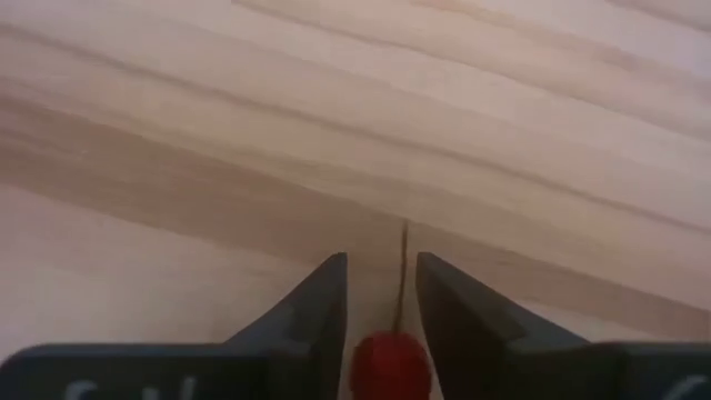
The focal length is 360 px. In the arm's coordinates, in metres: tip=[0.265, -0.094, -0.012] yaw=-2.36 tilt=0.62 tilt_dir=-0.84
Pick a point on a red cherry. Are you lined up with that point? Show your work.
Red cherry: at (383, 365)
Spot straight below the gripper: (385, 264)
Offset right in the picture ≈ -0.002 m
Offset up in the picture ≈ -0.028 m
Picture right, in the arm's axes = (cos(yaw), sin(yaw)) = (cos(-2.36), sin(-2.36)) = (-0.710, -0.704)
Picture up, in the arm's axes = (-sin(yaw), cos(yaw)) = (0.704, -0.710)
Move = offset right × picture right + offset up × picture up = -0.002 × (-0.710, -0.704) + (-0.028) × (0.704, -0.710) = (-0.018, 0.021) m
New position = tip + move = (0.265, -0.094) + (-0.018, 0.021) = (0.247, -0.073) m
Length of the move = √((-0.018)² + 0.021²) = 0.028 m
Lined up (within 0.02 m)? 0.028 ≥ 0.02, so no
